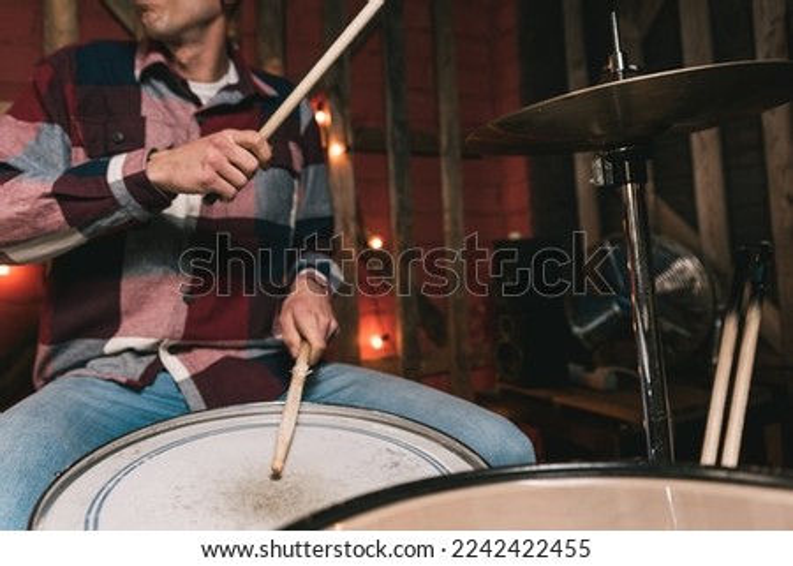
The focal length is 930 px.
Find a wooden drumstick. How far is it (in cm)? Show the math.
Pixel: (291, 409)
Opposite edges: (274, 478), (305, 341)
Size in pixels = sqrt((305 - 274)^2 + (478 - 341)^2) = 140 px
Real size: about 11.8 cm
Distance from the camera = focal length * real size / size in pixels = 930 * 11.8 / 140 = 78.4 cm
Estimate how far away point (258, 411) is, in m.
0.819
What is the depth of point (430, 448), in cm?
74.5
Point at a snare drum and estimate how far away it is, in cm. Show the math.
Pixel: (238, 469)
Opposite edges: (37, 505), (467, 448)
Size in pixels = sqrt((467 - 37)^2 + (505 - 448)^2) = 434 px
Real size: about 33.8 cm
Distance from the camera = focal length * real size / size in pixels = 930 * 33.8 / 434 = 72.4 cm
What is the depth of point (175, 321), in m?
1.037
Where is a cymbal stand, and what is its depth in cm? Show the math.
Pixel: (638, 272)
Opposite edges: (614, 11), (663, 459)
Size in pixels = sqrt((663 - 614)^2 + (459 - 11)^2) = 451 px
Real size: about 46.8 cm
Distance from the camera = focal length * real size / size in pixels = 930 * 46.8 / 451 = 96.5 cm
